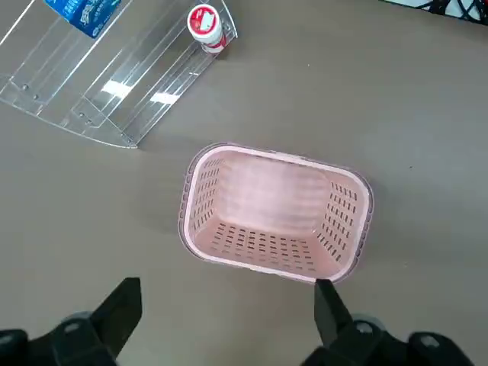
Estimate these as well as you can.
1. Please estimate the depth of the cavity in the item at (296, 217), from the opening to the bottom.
17.2 cm.
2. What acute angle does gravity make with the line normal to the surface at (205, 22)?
6 deg.
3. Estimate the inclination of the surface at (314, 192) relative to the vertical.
86 deg.
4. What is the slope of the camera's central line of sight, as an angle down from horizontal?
81 deg.
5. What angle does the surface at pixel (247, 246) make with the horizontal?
86 deg.
